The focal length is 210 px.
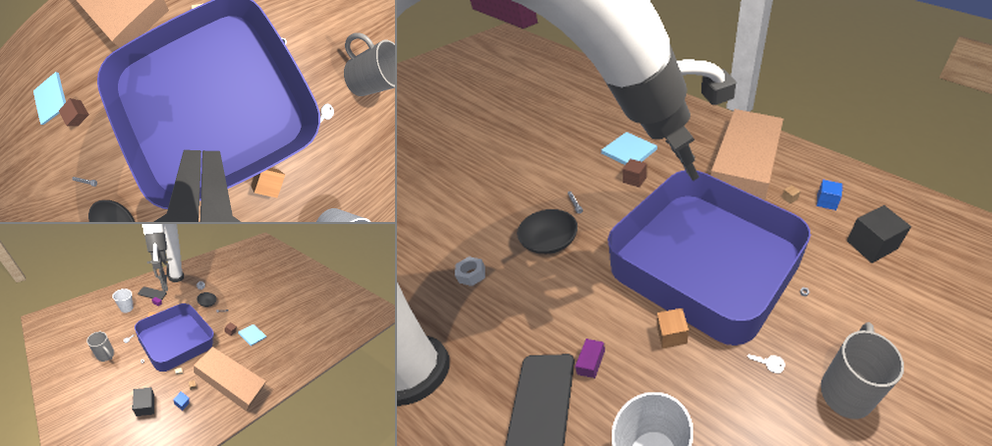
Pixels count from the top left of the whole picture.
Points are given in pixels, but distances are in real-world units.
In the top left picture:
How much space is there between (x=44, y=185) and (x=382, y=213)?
74.0 centimetres

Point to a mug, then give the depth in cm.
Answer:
(368,69), 23.5 cm

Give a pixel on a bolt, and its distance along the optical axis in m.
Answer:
(85, 181), 0.341 m

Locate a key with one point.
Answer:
[326,112]

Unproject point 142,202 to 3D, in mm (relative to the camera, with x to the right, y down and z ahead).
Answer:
(-96, 163, 335)

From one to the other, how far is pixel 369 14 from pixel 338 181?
13.97 inches

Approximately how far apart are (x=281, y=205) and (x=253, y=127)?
0.14m

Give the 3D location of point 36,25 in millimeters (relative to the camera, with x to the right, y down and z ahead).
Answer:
(-427, -222, 403)

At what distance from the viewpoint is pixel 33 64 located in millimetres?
392

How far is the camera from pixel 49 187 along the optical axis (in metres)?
0.36

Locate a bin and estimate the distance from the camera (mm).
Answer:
(207, 95), 332 mm

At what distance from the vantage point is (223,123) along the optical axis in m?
0.33

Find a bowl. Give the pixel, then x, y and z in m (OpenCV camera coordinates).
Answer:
[108,220], at (-0.170, 0.211, 0.336)

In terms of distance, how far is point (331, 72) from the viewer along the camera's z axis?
31.2 centimetres

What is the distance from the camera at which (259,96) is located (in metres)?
0.32

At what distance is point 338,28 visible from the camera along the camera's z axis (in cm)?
31.5

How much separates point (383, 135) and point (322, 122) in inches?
6.06

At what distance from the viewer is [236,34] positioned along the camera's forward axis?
0.33m

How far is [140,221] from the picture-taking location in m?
0.33

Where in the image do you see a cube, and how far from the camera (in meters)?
(72, 112), 0.325 meters
